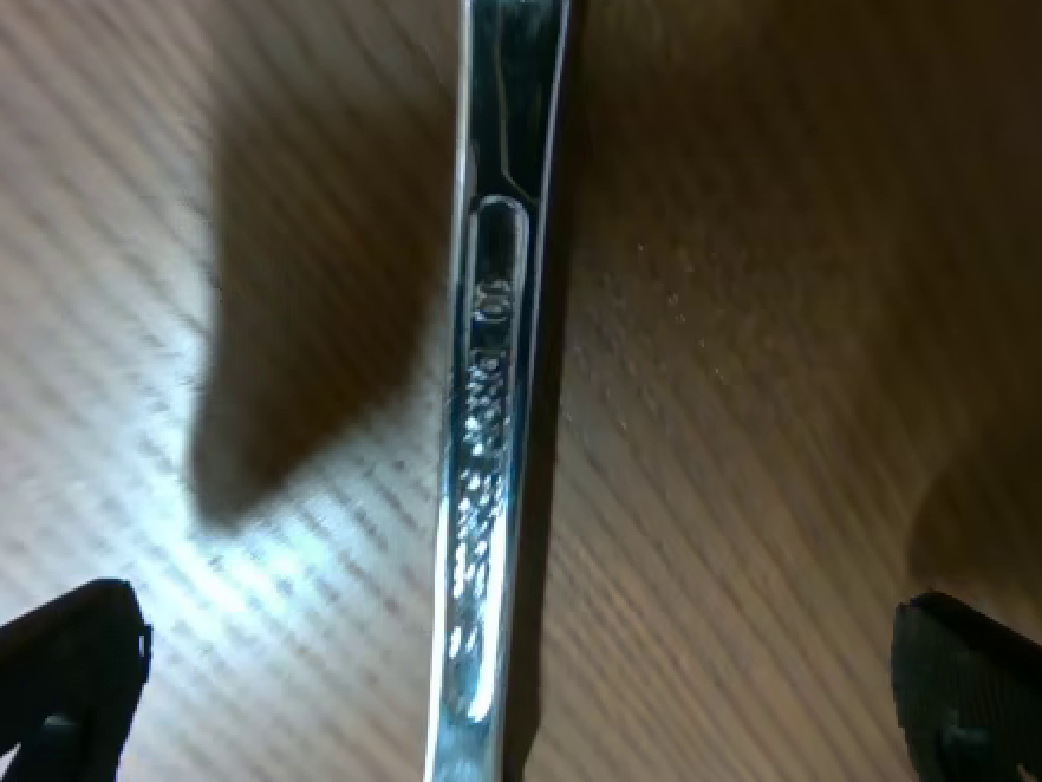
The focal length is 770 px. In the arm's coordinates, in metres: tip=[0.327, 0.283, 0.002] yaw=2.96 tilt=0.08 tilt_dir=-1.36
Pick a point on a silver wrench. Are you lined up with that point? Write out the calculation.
Silver wrench: at (476, 572)
Going straight down, the gripper lands at: (514, 598)
Error right in the image: about -0.005 m
Error up in the image: about 0.004 m
Image right, in the arm's axes = (cos(yaw), sin(yaw)) = (cos(2.96), sin(2.96)) = (-0.984, 0.181)
Image up, in the arm's axes = (-sin(yaw), cos(yaw)) = (-0.181, -0.984)
Move = error right * image right + error up * image up = -0.005 * (-0.984, 0.181) + 0.004 * (-0.181, -0.984) = (0.004, -0.005) m
Target = tip + move = (0.327, 0.283) + (0.004, -0.005) = (0.331, 0.278) m
Distance to move = sqrt(0.004^2 + (-0.005)^2) = 0.006 m
Lined up (within 0.02 m)? 0.006 < 0.02, so yes
